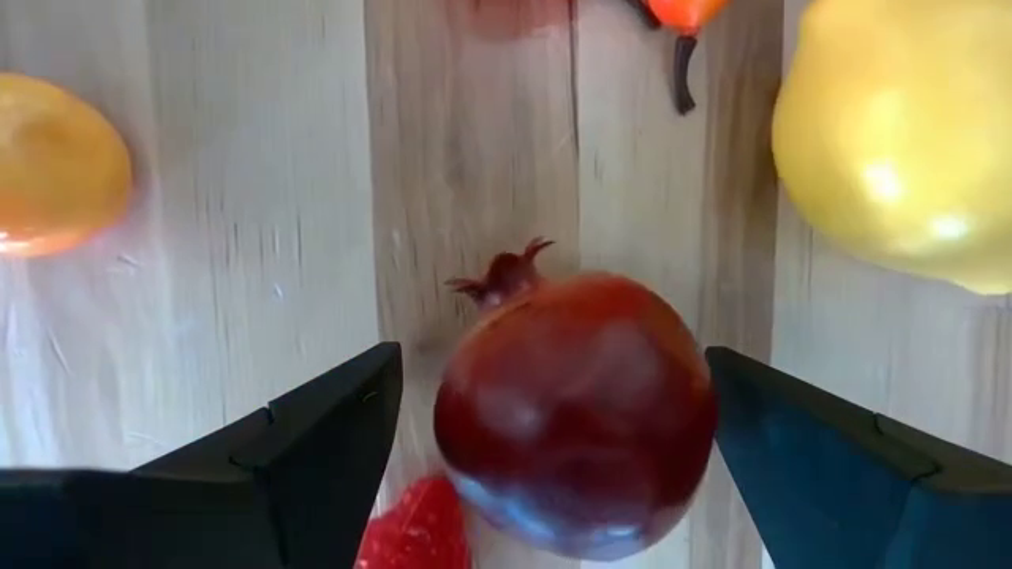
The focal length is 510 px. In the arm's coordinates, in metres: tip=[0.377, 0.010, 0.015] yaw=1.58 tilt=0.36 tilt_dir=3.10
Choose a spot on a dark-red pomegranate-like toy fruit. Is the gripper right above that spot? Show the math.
Dark-red pomegranate-like toy fruit: pixel (573, 414)
Where the gripper would land: (556, 377)
Offset right in the image ≈ -0.002 m
Offset up in the image ≈ 0.001 m
Image right, in the arm's axes = (cos(yaw), sin(yaw)) = (cos(1.58), sin(1.58)) = (-0.009, 1.000)
Image up, in the arm's axes = (-sin(yaw), cos(yaw)) = (-1.000, -0.009)
Move = offset right × image right + offset up × image up = -0.002 × (-0.009, 1.000) + 0.001 × (-1.000, -0.009) = (-0.001, -0.002) m
Goal = tip + move = (0.377, 0.010) + (-0.001, -0.002) = (0.376, 0.008) m
Length of the move = √((-0.001)² + (-0.002)²) = 0.002 m
Lined up (within 0.02 m)? 0.002 < 0.02, so yes
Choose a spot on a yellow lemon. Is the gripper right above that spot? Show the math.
Yellow lemon: pixel (902, 133)
Where the gripper would land: (556, 377)
Offset right in the image ≈ 0.049 m
Offset up in the image ≈ 0.043 m
Image right, in the arm's axes = (cos(yaw), sin(yaw)) = (cos(1.58), sin(1.58)) = (-0.009, 1.000)
Image up, in the arm's axes = (-sin(yaw), cos(yaw)) = (-1.000, -0.009)
Move = offset right × image right + offset up × image up = 0.049 × (-0.009, 1.000) + 0.043 × (-1.000, -0.009) = (-0.043, 0.049) m
Goal = tip + move = (0.377, 0.010) + (-0.043, 0.049) = (0.334, 0.059) m
Length of the move = √((-0.043)² + 0.049²) = 0.065 m
Lined up (within 0.02 m)? 0.065 ≥ 0.02, so no
